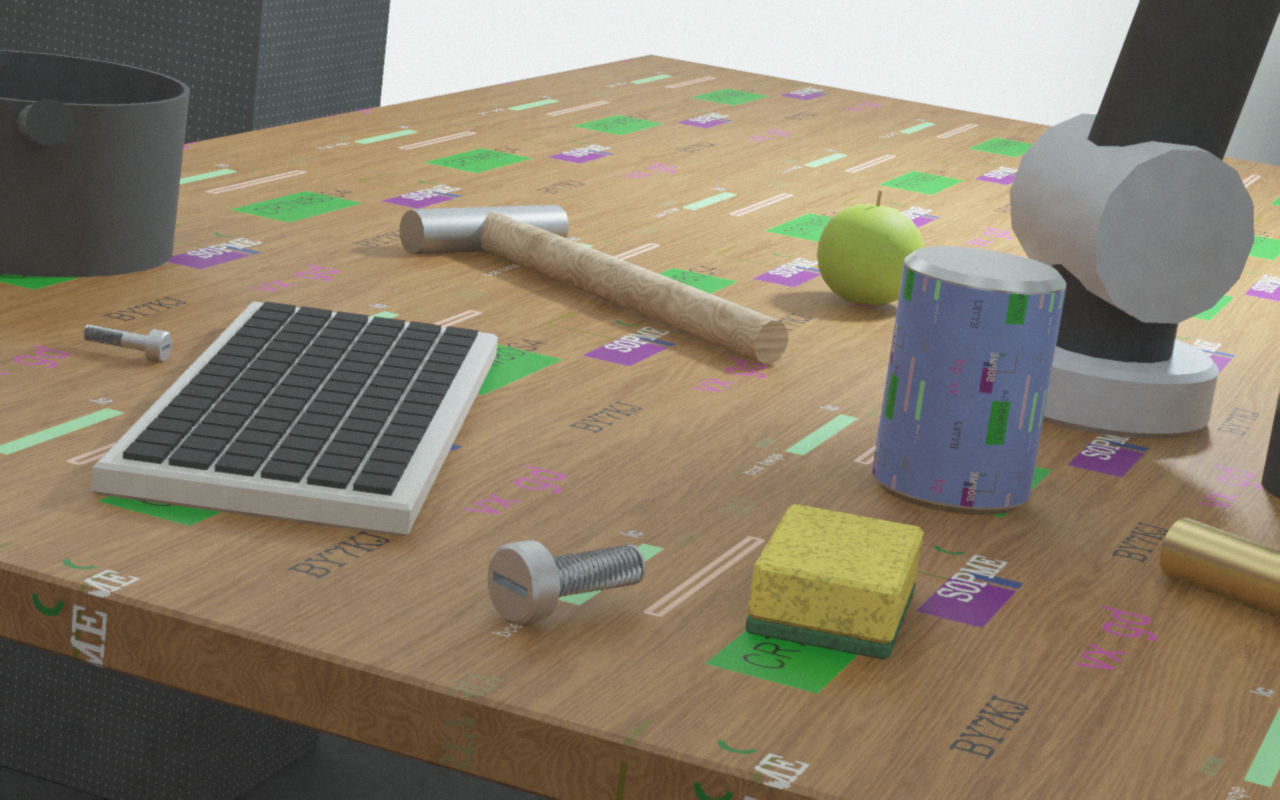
Operator: How far back from the lens is the surface at (565,266)?
(1) 0.75 m (2) 1.48 m (3) 2.91 m
Robot: 2
Operator: Where along the depth axis is the surface at (998,189), counting from the camera?
(1) 1.41 m (2) 2.02 m
Robot: 2
Operator: Could you estimate how far the can at (967,379) is from the camera?
(1) 1.88 m (2) 1.12 m
Robot: 2
Operator: Pick the nearer of the hammer at (592,272) and the bolt at (548,579).
(1) the bolt (2) the hammer
Robot: 1
Operator: farther from camera: the surface at (1179,464) than the surface at (318,497)?
(1) Yes (2) No
Robot: 1
Operator: how far away is the surface at (482,351) from the camera in this shot
(1) 2.44 m (2) 1.26 m (3) 0.65 m
Robot: 2
Operator: Figure out whether the surface at (1271,599) or the surface at (95,165) is nearer the camera.
(1) the surface at (1271,599) (2) the surface at (95,165)
Robot: 1
